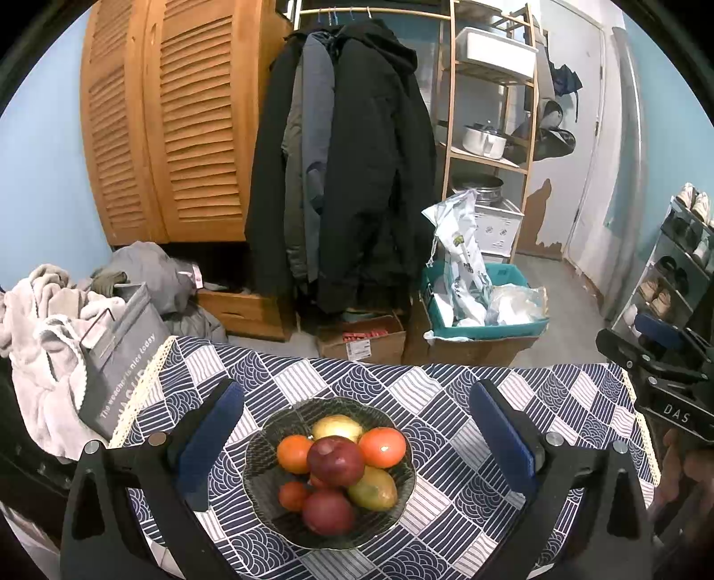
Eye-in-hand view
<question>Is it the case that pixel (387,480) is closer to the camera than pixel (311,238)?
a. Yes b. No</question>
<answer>a</answer>
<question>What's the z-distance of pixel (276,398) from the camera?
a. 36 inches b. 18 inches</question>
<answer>b</answer>
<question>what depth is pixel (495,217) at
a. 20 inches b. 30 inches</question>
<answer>b</answer>
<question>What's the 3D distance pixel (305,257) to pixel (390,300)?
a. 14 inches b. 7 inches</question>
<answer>a</answer>
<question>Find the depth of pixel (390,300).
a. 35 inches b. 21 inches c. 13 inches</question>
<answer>a</answer>
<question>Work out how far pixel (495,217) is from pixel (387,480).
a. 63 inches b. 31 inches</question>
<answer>b</answer>
